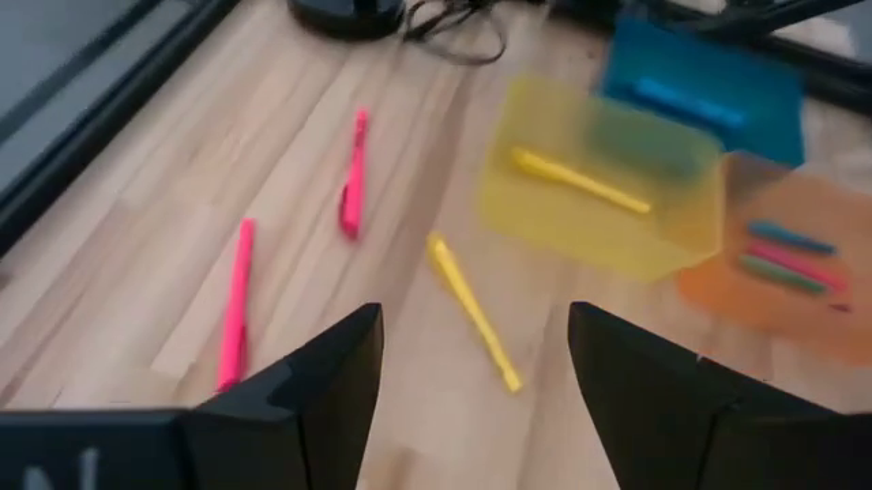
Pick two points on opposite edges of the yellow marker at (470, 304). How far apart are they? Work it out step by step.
Actual size ≈ 13.4 cm
Endpoints: (429, 235), (519, 388)
Size in the image = √((519 − 429)² + (388 − 235)²) = 178 px
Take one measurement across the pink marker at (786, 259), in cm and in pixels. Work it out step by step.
Actual size ≈ 9.0 cm
Endpoints: (750, 245), (844, 283)
Size in the image = √((844 − 750)² + (283 − 245)²) = 101 px
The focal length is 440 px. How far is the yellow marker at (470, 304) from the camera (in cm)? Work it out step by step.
Depth = focal length × actual size ÷ size in the image = 440 × 13.4 ÷ 178 = 33.1 cm
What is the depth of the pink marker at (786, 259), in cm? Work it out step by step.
Depth = focal length × actual size ÷ size in the image = 440 × 9.0 ÷ 101 = 39.2 cm
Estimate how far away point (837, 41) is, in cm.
60.1
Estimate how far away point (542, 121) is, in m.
0.40
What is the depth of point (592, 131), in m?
0.40
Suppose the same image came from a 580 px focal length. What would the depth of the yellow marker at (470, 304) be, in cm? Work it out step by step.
Depth = focal length × actual size ÷ size in the image = 580 × 13.4 ÷ 178 = 43.7 cm
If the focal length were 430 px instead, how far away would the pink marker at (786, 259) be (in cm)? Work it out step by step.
Depth = focal length × actual size ÷ size in the image = 430 × 9.0 ÷ 101 = 38.3 cm
